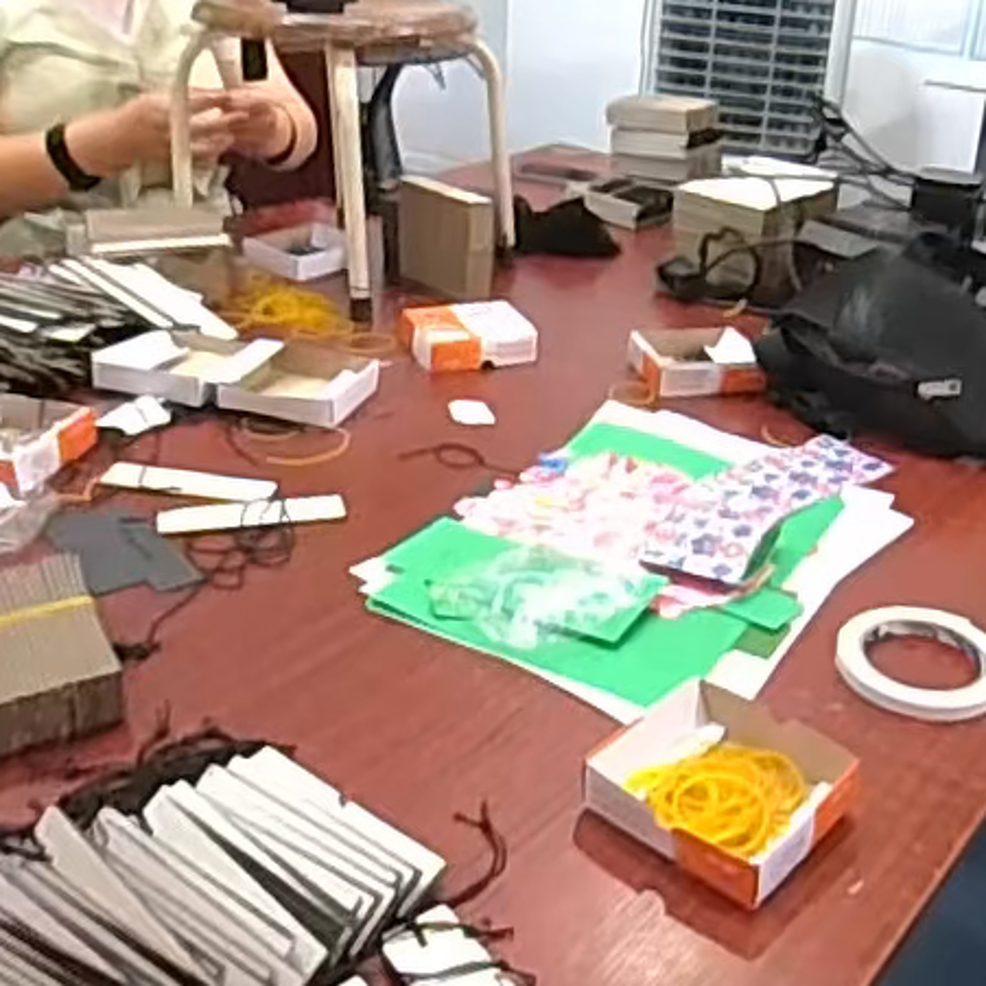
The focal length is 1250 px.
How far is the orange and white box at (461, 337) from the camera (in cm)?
122.5
